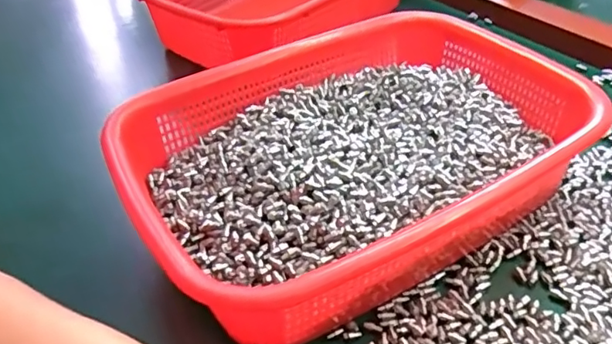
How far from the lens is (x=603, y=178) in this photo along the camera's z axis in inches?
14.97

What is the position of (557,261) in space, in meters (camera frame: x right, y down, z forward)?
(0.151, 0.053, 0.327)

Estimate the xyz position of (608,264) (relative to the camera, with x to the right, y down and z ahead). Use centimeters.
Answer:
(17.8, 5.4, 32.1)

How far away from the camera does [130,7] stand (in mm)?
1145

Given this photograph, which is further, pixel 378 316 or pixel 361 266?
pixel 378 316

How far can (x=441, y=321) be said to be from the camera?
0.992 feet

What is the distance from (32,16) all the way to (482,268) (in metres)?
1.018

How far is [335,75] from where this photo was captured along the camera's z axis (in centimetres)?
43.4

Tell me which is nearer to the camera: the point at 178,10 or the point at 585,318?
the point at 585,318

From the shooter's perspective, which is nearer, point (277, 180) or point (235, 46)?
point (277, 180)

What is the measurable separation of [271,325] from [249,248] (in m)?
0.059

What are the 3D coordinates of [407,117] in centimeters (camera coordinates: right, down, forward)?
(7.3, -3.9, 39.0)

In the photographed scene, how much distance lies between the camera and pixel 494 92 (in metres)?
0.412

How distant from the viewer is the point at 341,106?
1.331 ft

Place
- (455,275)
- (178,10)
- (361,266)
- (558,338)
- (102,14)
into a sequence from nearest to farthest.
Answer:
(361,266) → (558,338) → (455,275) → (178,10) → (102,14)

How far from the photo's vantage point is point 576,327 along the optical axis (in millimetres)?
292

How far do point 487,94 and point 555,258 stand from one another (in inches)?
5.31

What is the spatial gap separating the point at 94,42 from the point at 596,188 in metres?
1.113

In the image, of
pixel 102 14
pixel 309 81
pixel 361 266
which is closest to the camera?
pixel 361 266

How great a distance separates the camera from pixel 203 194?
0.345 meters

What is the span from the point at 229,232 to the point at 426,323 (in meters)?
0.120

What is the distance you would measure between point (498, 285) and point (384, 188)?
0.086m

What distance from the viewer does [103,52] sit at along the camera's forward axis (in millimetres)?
1261
